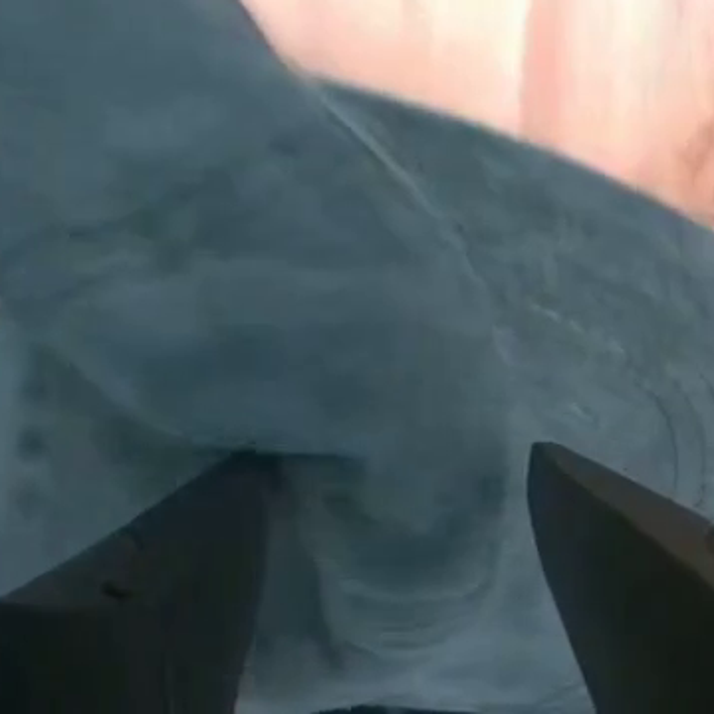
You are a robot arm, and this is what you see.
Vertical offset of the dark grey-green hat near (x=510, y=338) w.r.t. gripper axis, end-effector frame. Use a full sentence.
In the gripper's frame, the dark grey-green hat near (x=510, y=338) sits relative to its pointing line, up or down, at 0.5 in up.
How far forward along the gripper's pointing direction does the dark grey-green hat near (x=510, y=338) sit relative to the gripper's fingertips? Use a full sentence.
The fingertips would come level with the dark grey-green hat near (x=510, y=338) after a forward move of 1.4 in.
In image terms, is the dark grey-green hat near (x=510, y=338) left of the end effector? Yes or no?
No.
